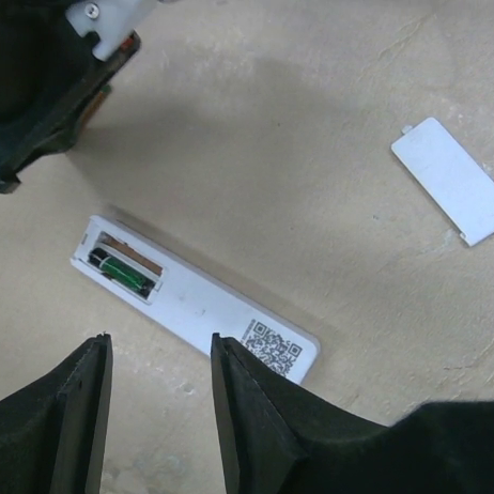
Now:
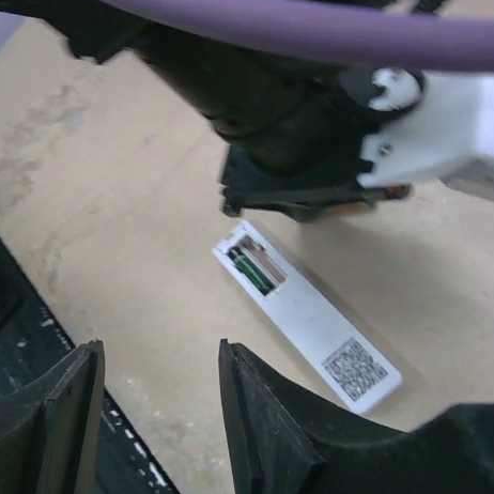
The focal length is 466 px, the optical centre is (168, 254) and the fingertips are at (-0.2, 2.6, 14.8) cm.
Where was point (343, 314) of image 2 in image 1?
[234, 293]
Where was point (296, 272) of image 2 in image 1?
[169, 259]
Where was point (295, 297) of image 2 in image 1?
[179, 291]
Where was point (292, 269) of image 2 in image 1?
[164, 257]
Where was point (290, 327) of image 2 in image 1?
[181, 327]
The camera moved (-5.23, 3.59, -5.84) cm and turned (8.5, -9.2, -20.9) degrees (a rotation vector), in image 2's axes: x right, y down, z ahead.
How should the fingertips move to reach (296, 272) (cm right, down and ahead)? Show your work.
Match in image 1: (169, 259)
Lens distortion: small
Without the rotation = (169, 259) rotated by (-8.5, 9.2, 20.9) degrees = (229, 342)
Disparity in y = 342 - 272 = 70 px
Pixels from centre = 342 - 254 = 88 px
Depth = (focal length * move down - pixels from centre * move ahead) / disparity = (466 * 3.59 - 88 * (-5.84)) / 70 = (1672.94 - (-513.92)) / 70 = 2186.86 / 70 = 31.2 cm
Right of the camera = (x - centre x) * depth / focal length = (296 - 168) * 31.2 / 466 = 8.6 cm
Down from the camera = (y - centre y) * depth / focal length = (272 - 254) * 31.2 / 466 = 1.2 cm
From the fingertips = (right, down, depth) - fingertips = (8.6, 1.2, 31.2) - (-0.2, 2.6, 14.8) = (8.8, -1.4, 16.4) cm
Would the fingertips close on that exact spot? no
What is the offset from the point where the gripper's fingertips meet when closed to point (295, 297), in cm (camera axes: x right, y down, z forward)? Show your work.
Match in image 1: (179, 291)
Lens distortion: small
Without the rotation = (179, 291) rotated by (-8.5, 9.2, 20.9) degrees = (227, 377)
Disparity in y = 377 - 297 = 80 px
Pixels from centre = 377 - 254 = 123 px
Depth = (focal length * move down - pixels from centre * move ahead) / disparity = (466 * 3.59 - 123 * (-5.84)) / 80 = (1672.94 - (-718.32)) / 80 = 2391.26 / 80 = 29.9 cm
Right of the camera = (x - centre x) * depth / focal length = (295 - 168) * 29.9 / 466 = 8.1 cm
Down from the camera = (y - centre y) * depth / focal length = (297 - 254) * 29.9 / 466 = 2.8 cm
From the fingertips = (right, down, depth) - fingertips = (8.1, 2.8, 29.9) - (-0.2, 2.6, 14.8) = (8.3, 0.2, 15.1) cm
Would the fingertips close on that exact spot? no
